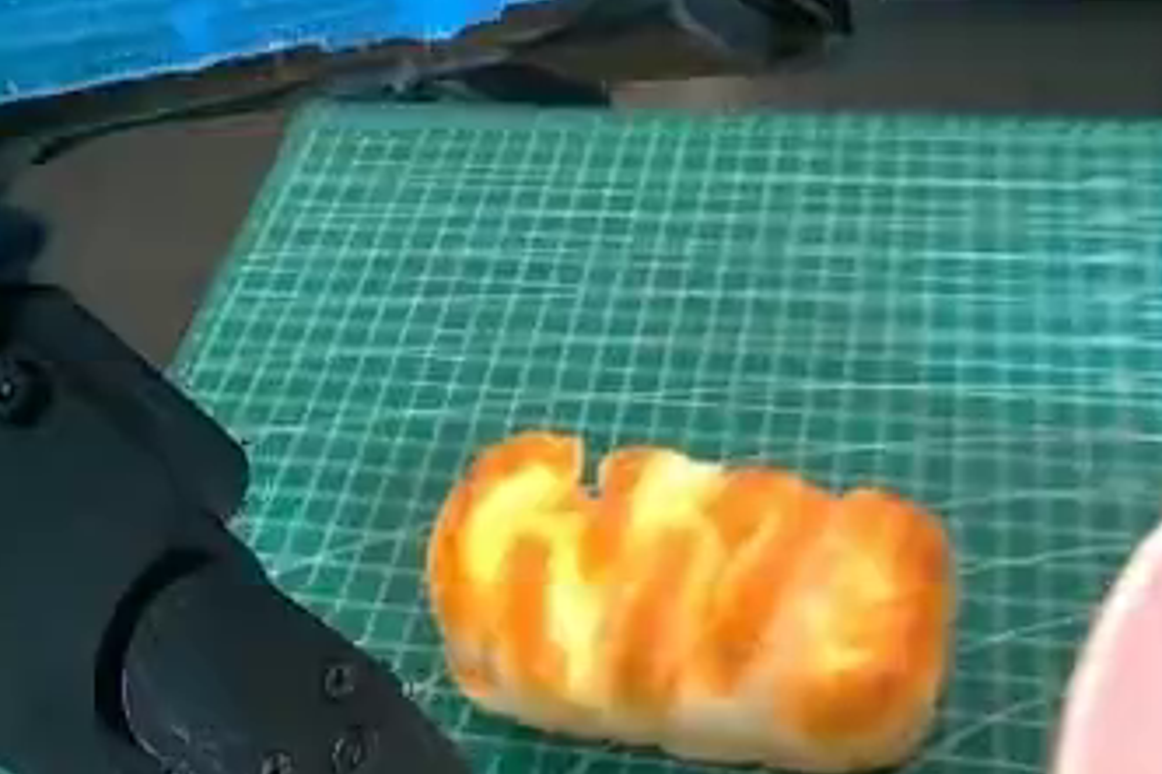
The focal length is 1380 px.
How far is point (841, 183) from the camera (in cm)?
41.8
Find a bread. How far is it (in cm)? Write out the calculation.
Pixel: (712, 614)
Edge pixels: (428, 558), (948, 653)
Apparent span = sqrt((948 - 428)^2 + (653 - 558)^2) = 529 px
Actual span: about 11.0 cm
Depth = focal length * actual span / apparent span = 1380 * 11.0 / 529 = 28.7 cm
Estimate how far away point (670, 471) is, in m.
0.302
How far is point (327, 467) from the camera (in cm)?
37.0
